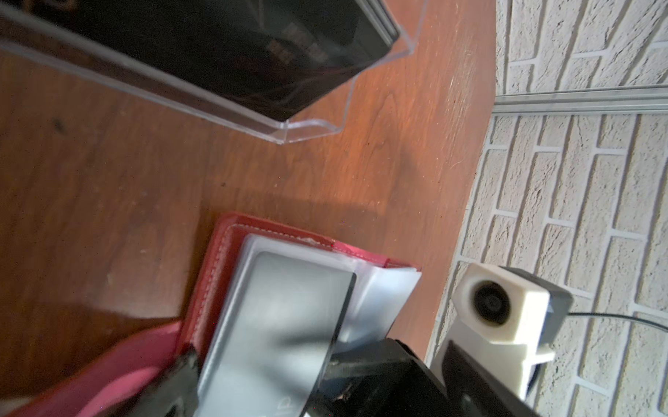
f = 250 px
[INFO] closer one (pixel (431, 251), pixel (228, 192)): pixel (228, 192)
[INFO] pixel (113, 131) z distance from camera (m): 0.06
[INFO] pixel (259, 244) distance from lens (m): 0.09
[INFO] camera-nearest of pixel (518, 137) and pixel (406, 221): pixel (406, 221)
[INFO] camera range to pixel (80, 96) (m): 0.06
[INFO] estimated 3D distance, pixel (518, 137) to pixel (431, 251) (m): 0.42
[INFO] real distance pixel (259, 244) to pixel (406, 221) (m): 0.21
